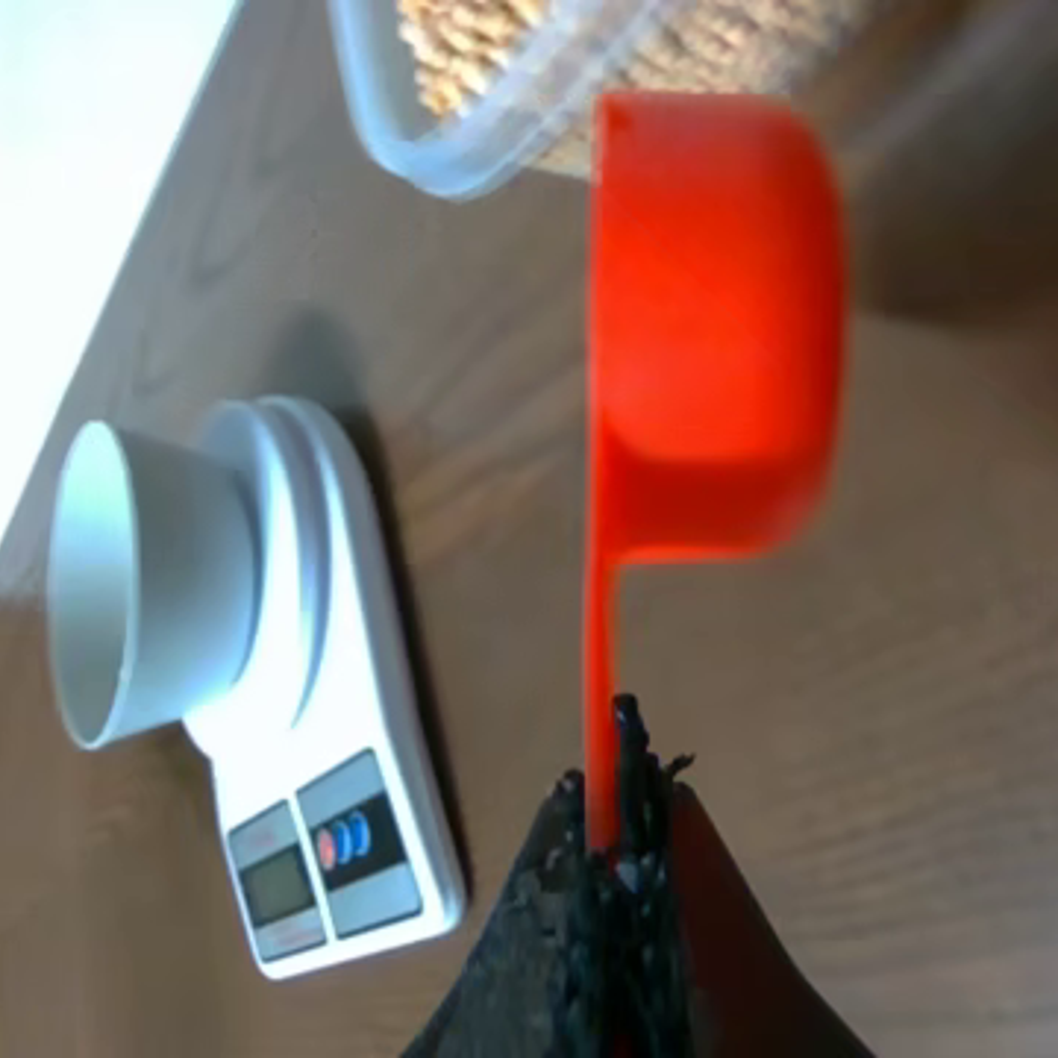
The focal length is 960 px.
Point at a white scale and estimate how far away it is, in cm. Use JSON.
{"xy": [312, 739], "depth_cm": 34.4}
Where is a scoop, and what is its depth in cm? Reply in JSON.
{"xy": [715, 230], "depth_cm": 10.7}
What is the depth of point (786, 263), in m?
0.11
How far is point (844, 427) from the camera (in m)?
0.21
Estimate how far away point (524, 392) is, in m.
0.29
